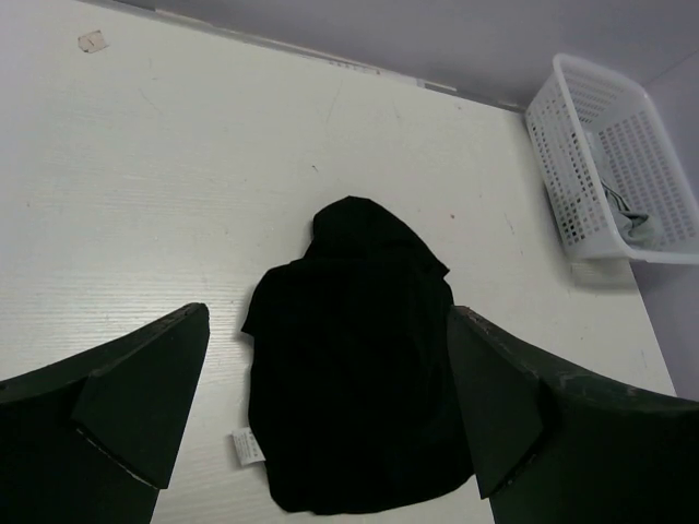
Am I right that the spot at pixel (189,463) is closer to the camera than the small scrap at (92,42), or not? yes
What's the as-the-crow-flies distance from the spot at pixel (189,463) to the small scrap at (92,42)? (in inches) 17in
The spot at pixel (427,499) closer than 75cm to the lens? yes
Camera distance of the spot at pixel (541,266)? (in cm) 65cm
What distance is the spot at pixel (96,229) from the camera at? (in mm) 386mm
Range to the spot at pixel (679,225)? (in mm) 719mm
